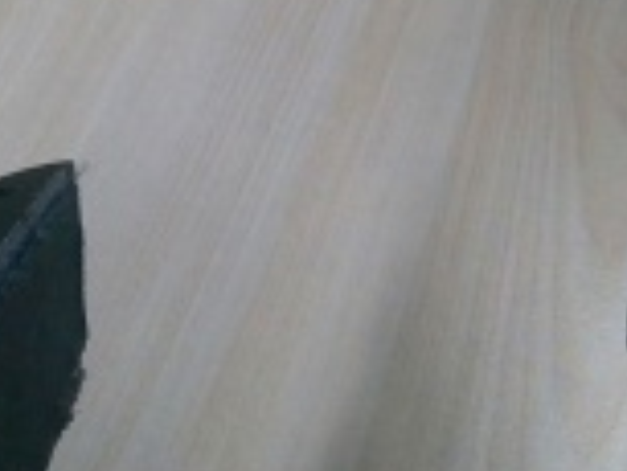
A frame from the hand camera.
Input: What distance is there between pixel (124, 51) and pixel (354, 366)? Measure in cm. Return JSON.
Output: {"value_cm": 9.6}
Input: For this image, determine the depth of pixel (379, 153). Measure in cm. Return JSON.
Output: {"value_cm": 19.8}
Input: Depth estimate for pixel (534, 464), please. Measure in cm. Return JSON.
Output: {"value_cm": 16.5}
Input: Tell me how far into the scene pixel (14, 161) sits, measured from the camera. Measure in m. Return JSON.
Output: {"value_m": 0.196}
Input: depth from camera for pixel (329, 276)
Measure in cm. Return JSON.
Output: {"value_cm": 18.3}
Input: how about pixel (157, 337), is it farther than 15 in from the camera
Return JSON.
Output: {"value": false}
